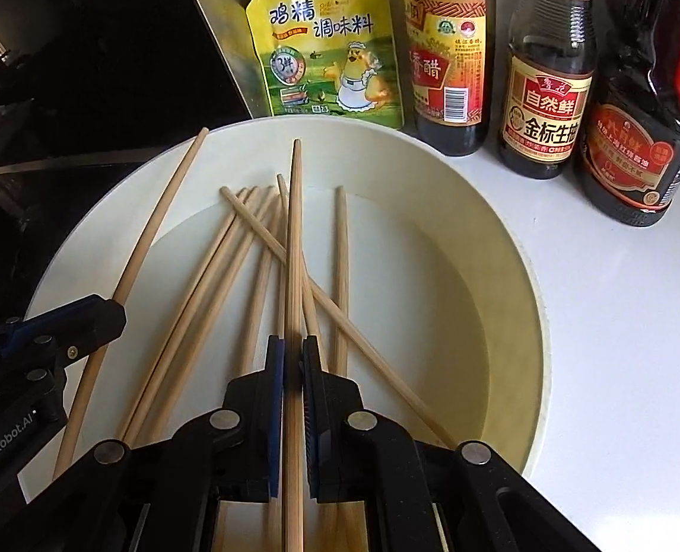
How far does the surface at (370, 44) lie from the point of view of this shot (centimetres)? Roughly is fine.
25 centimetres

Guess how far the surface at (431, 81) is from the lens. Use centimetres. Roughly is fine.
22 centimetres

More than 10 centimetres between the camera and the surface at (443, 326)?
yes

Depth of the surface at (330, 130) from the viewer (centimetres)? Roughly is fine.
21 centimetres

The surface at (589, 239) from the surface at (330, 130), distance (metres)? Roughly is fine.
0.20 metres

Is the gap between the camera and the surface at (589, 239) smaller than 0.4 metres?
yes

